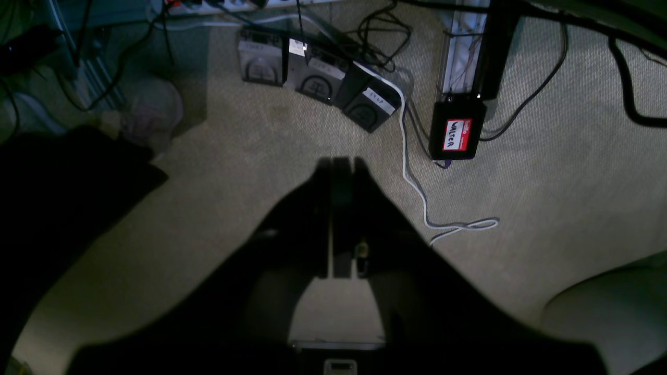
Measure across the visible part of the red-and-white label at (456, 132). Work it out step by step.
True size: about 7.0 cm
Opposite edges: (454, 150), (459, 118)
Size in pixels = sqrt((459 - 454)^2 + (150 - 118)^2) = 32 px
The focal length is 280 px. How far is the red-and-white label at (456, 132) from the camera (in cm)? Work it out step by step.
Depth = focal length * true size / size in pixels = 280 * 7.0 / 32 = 61.2 cm
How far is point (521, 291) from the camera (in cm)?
111.1
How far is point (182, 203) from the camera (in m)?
0.96
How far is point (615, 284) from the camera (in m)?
1.01
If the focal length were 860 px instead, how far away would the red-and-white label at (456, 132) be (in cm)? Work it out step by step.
Depth = focal length * true size / size in pixels = 860 * 7.0 / 32 = 188.1 cm
